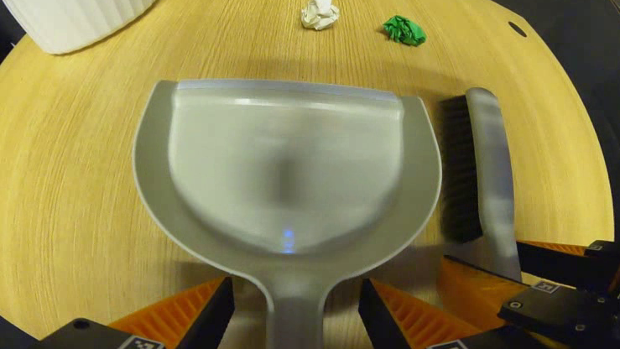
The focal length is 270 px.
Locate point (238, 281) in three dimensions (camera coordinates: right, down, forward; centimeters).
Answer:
(-4.1, 7.2, 14.3)

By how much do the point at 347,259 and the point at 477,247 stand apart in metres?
0.119

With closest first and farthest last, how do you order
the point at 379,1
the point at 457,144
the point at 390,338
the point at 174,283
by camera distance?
1. the point at 390,338
2. the point at 174,283
3. the point at 457,144
4. the point at 379,1

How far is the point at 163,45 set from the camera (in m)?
0.191

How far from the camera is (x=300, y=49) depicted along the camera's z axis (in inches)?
8.55

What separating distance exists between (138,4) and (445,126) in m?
0.336

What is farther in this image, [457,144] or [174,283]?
[457,144]

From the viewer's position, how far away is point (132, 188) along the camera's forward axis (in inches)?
5.84

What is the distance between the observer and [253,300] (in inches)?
5.50

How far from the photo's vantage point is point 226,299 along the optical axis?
0.121 m

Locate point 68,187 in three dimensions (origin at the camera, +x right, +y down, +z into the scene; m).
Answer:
(-0.174, 0.011, 0.135)

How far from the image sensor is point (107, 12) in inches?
6.10

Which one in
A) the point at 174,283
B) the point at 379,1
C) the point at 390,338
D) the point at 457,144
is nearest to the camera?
the point at 390,338

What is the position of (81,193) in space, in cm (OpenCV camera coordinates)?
(-15.9, 1.5, 13.7)

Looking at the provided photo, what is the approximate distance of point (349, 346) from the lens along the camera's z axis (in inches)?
5.41

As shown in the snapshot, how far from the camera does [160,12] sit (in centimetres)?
20.8

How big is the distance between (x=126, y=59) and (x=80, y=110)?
0.068 metres

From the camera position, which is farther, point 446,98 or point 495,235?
point 446,98

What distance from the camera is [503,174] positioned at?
0.482ft

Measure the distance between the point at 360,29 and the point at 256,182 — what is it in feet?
0.694

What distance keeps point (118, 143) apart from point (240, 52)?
13.1cm

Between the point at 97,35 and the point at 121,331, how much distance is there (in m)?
0.290
